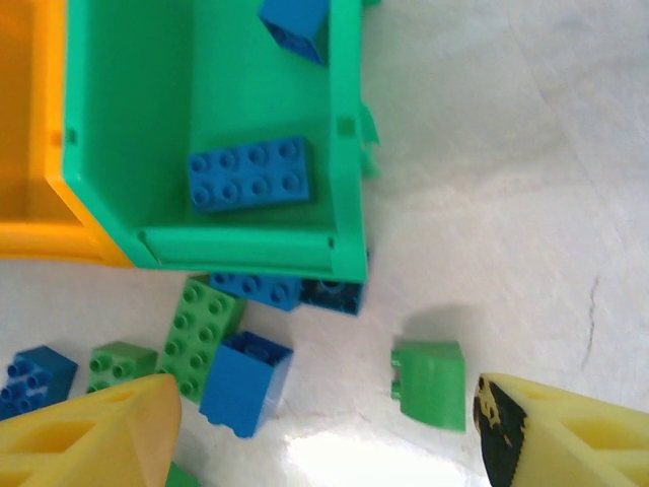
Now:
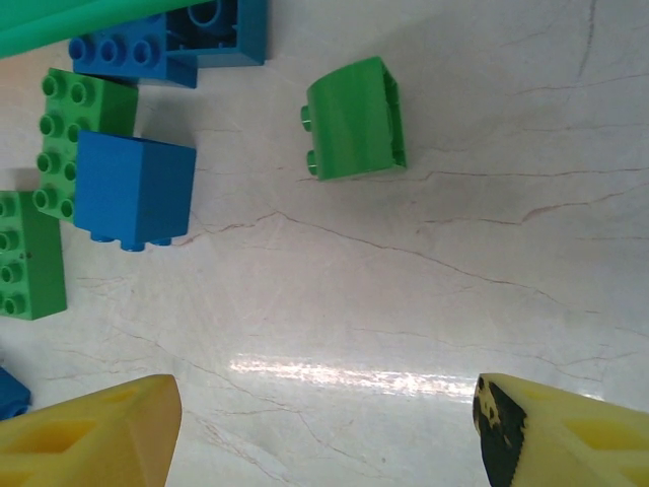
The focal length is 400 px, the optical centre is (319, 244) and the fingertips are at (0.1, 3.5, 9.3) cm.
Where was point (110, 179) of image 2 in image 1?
[239, 387]
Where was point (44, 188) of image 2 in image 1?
[165, 366]
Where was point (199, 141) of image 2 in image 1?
[296, 345]
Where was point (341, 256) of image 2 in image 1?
[403, 453]
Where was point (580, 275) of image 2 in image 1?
out of view
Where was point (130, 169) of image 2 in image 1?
[259, 384]
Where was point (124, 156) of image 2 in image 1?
[255, 374]
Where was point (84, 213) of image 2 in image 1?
[210, 405]
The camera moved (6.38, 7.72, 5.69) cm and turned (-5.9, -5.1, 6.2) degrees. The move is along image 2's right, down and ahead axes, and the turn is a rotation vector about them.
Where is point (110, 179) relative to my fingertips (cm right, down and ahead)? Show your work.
Same point in image 1: (239, 387)
Lens distortion: small
With the camera's turn undone = (239, 387) rotated by (5.9, 5.1, -6.2) degrees = (290, 346)
Parallax in x = 290 - 110 = 180 px
Pixels from centre = 290 - 319 = -29 px
Depth = (focal length × move right - pixels from centre × move ahead) / parallax = (400 × 6.38 - (-29) × 5.69) / 180 = (2552 - (-165.01)) / 180 = 2717.01 / 180 = 15.1 cm
Right of the camera = (x - centre x) × depth / focal length = (110 - 319) × 15.1 / 400 = -7.9 cm
Down from the camera = (y - centre y) × depth / focal length = (179 - 244) × 15.1 / 400 = -2.5 cm
Offset = (right, down, depth) - fingertips = (-7.9, -2.5, 15.1) - (0.1, 3.5, 9.3) = (-8.0, -6.0, 5.8) cm
Would closing now pinch that exact spot? no
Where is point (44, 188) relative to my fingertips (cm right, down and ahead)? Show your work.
Same point in image 1: (165, 366)
Lens distortion: small
With the camera's turn undone = (165, 366) rotated by (5.9, 5.1, -6.2) degrees = (219, 333)
Parallax in x = 219 - 44 = 175 px
Pixels from centre = 219 - 319 = -100 px
Depth = (focal length × move right - pixels from centre × move ahead) / parallax = (400 × 6.38 - (-100) × 5.69) / 175 = (2552 - (-569)) / 175 = 3121 / 175 = 17.8 cm
Right of the camera ≈ -12.4 cm
Down from the camera ≈ -2.6 cm
Offset = (right, down, depth) - fingertips = (-12.4, -2.6, 17.8) - (0.1, 3.5, 9.3) = (-12.5, -6.1, 8.5) cm
Would closing now pinch that exact spot? no
